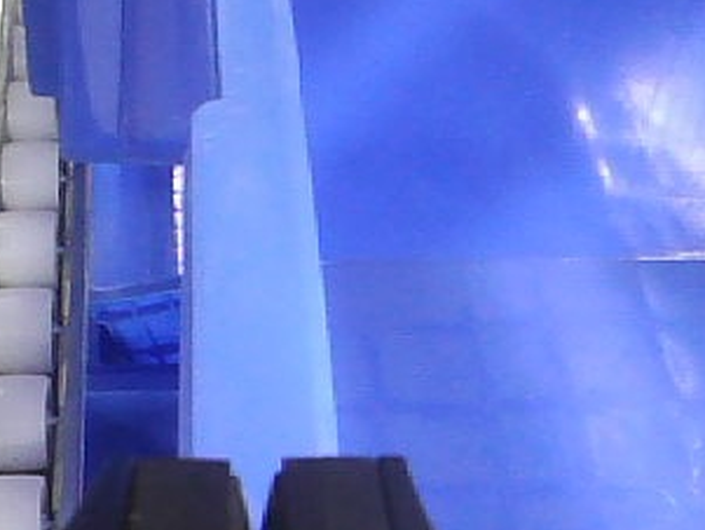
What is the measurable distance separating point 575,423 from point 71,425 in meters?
0.165

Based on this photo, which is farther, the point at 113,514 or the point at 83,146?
the point at 83,146

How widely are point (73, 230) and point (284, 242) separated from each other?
0.841ft

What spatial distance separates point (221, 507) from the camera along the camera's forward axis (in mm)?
101

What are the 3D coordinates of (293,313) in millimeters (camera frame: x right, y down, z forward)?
(-9, 7, 180)

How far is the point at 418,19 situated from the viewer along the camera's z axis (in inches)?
13.39

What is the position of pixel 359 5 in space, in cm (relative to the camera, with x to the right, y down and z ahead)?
(0.2, -7.5, 33.3)

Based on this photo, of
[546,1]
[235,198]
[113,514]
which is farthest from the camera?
[546,1]

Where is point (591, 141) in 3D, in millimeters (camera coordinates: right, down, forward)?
(78, -41, 391)

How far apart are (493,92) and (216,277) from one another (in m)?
0.207

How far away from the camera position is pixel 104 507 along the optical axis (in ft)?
0.329

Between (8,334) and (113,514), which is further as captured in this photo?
(8,334)

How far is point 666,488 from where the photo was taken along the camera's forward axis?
379 mm

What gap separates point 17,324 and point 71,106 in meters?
0.079

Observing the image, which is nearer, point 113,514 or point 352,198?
point 113,514

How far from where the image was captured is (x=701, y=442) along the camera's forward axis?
0.393 m

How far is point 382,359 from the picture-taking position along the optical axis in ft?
1.287

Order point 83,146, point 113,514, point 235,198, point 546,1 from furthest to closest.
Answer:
1. point 83,146
2. point 546,1
3. point 235,198
4. point 113,514

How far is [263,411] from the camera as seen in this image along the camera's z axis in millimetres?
171

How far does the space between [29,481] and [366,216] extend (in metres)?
0.143

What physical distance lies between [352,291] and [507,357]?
0.185ft

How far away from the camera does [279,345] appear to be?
176mm

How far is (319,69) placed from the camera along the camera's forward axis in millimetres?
349
